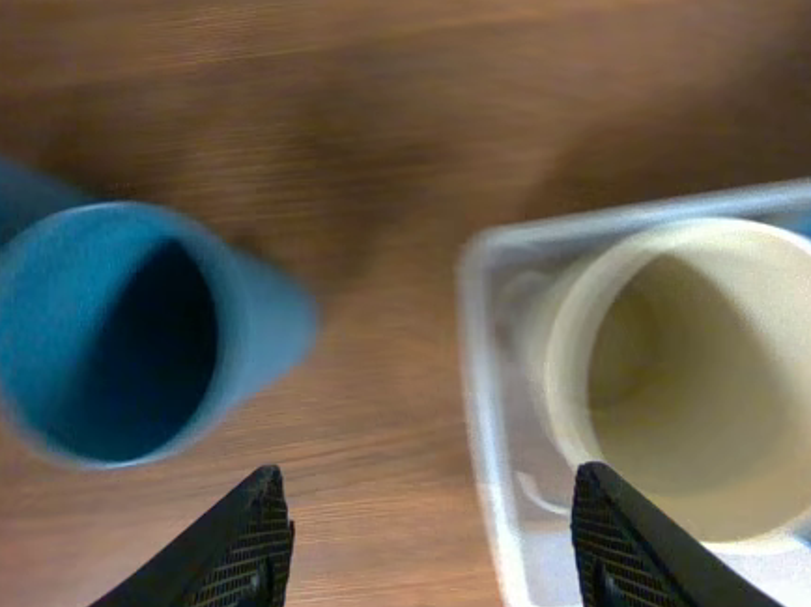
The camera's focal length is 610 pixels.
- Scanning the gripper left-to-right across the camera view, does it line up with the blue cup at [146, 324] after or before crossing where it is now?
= before
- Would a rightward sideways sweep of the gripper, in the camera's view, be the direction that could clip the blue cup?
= no
